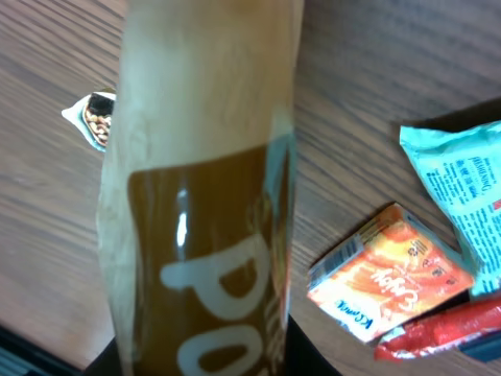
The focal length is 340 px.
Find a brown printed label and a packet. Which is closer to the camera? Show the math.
Brown printed label: pixel (211, 207), depth ≈ 5.2 cm
Packet: pixel (389, 275), depth ≈ 18.7 cm
Compare the depths: 5.2 < 18.7
Closer to the camera: brown printed label
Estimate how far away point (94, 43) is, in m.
0.191
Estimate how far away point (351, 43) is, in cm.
16.0
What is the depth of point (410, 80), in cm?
16.0
